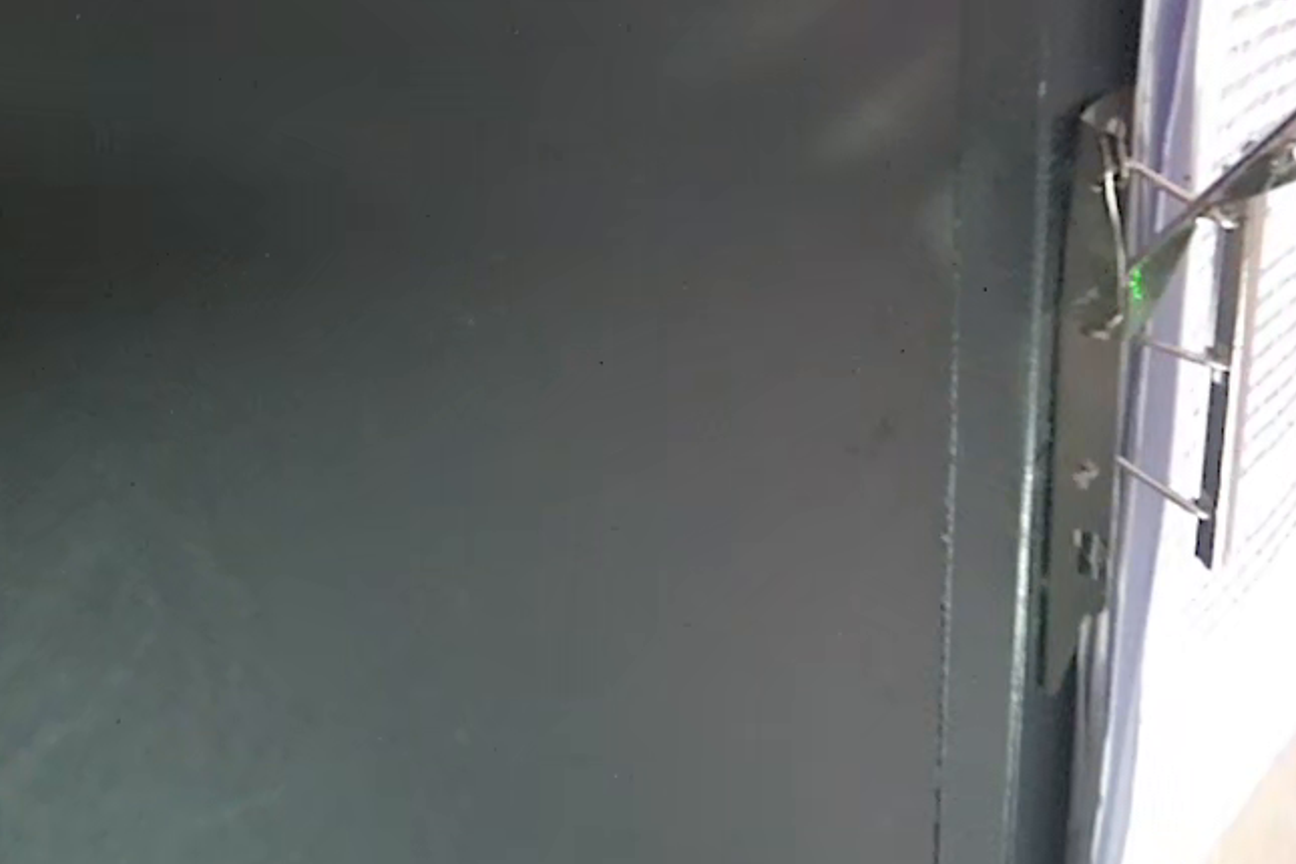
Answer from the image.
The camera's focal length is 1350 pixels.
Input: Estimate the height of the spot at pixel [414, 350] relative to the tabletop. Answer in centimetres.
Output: about 0.0 centimeters
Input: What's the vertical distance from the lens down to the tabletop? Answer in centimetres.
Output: about 9.0 centimeters
